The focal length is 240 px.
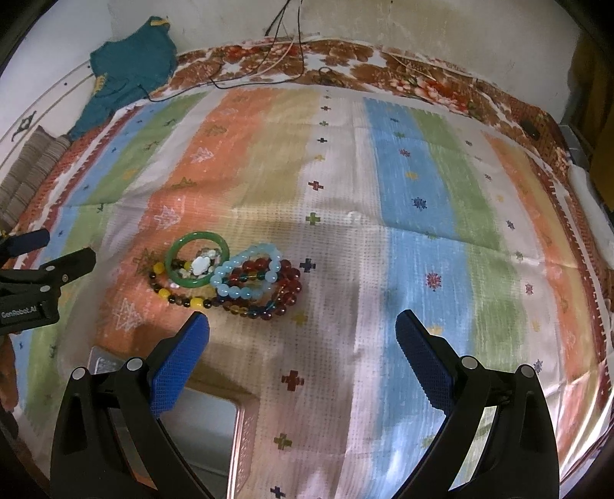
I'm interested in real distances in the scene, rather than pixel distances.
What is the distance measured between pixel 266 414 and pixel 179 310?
13.3cm

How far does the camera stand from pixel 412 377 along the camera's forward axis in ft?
0.599

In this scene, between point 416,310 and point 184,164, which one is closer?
point 416,310

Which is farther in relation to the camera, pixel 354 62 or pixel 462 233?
pixel 354 62

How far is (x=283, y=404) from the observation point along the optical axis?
17.1 centimetres

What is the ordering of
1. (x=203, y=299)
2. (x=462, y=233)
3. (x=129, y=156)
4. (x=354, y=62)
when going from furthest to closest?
(x=354, y=62)
(x=129, y=156)
(x=462, y=233)
(x=203, y=299)

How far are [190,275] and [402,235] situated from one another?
0.769ft

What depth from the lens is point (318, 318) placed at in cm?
21.2

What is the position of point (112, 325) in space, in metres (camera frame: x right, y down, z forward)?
(-0.218, 0.084, 0.188)

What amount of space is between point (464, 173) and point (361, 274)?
296 millimetres

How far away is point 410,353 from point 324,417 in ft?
0.400

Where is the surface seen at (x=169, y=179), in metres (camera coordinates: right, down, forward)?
(-0.209, -0.109, 0.306)

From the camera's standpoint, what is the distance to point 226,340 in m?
0.203

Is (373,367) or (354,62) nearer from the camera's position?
(373,367)

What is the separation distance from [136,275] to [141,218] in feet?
0.286

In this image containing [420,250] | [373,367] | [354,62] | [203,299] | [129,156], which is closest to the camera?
[373,367]

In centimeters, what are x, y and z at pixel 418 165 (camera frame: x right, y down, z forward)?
(18.1, -13.8, 33.3)

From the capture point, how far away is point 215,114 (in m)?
0.396

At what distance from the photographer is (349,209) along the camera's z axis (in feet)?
0.892

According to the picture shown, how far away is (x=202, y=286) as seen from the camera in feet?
0.753

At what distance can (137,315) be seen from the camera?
20.2cm

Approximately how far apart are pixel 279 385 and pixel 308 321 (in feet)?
0.214

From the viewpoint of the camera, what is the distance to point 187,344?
8.4cm
